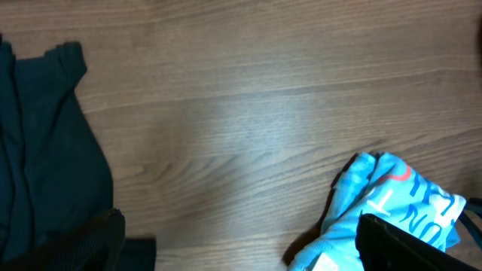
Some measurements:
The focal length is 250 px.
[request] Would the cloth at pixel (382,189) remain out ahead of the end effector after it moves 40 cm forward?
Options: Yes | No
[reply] No
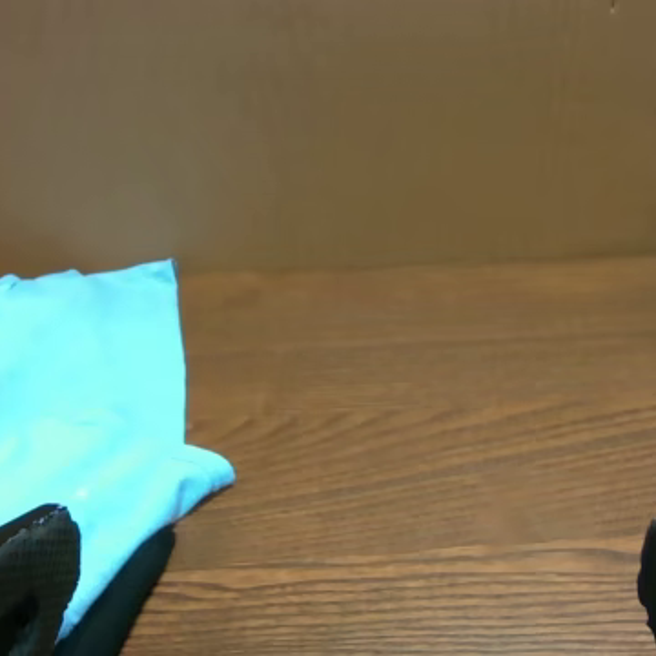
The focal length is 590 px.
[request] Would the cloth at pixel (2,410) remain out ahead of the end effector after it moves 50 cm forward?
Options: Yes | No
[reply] No
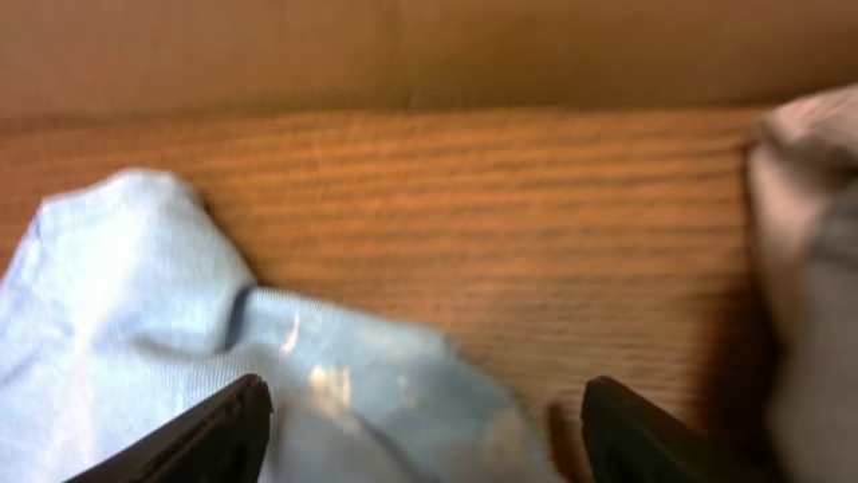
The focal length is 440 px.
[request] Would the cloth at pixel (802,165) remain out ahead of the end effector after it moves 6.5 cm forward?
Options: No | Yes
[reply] No
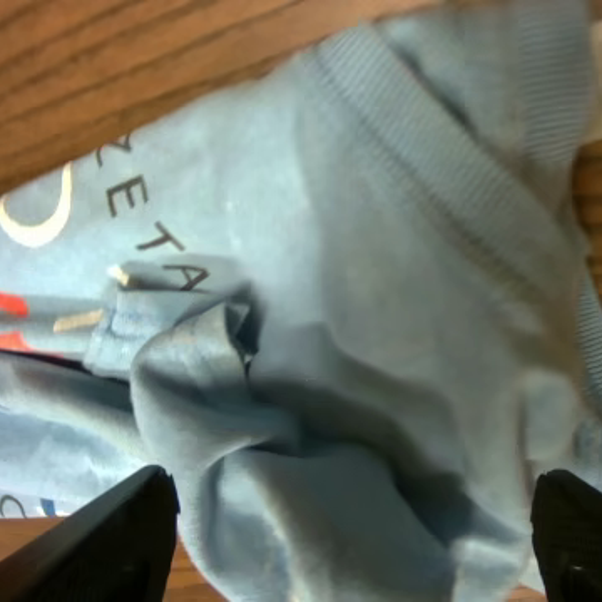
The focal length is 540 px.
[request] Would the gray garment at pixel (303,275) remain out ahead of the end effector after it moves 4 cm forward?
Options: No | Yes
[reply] Yes
